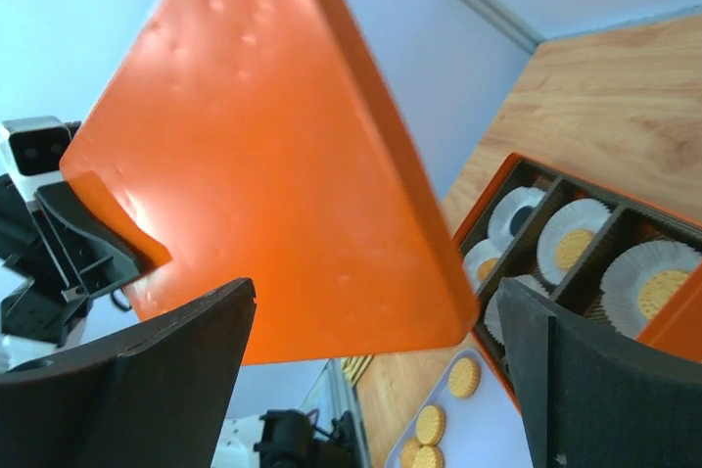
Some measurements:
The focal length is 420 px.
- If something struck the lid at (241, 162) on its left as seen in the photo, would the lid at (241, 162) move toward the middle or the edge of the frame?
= the middle
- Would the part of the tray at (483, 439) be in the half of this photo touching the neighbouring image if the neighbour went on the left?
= no
